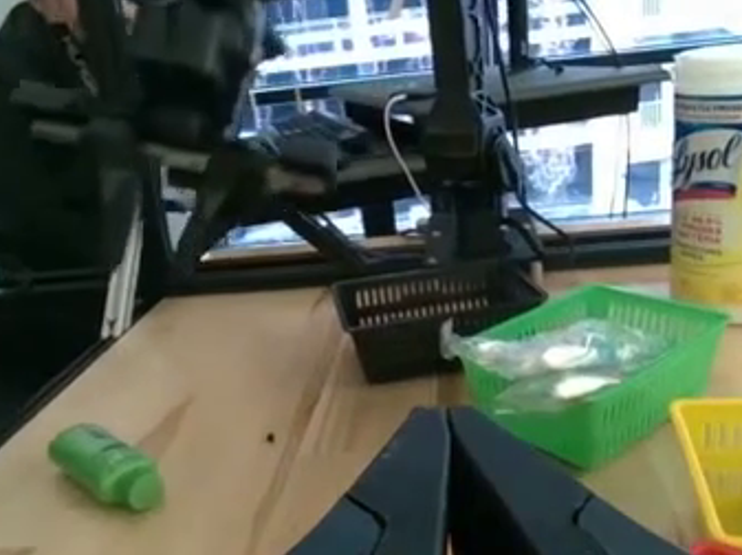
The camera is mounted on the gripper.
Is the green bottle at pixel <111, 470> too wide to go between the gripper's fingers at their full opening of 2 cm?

yes

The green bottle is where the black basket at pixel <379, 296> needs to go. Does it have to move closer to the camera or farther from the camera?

closer

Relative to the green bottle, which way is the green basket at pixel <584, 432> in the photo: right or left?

right

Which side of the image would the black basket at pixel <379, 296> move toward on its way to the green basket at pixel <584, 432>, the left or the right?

right

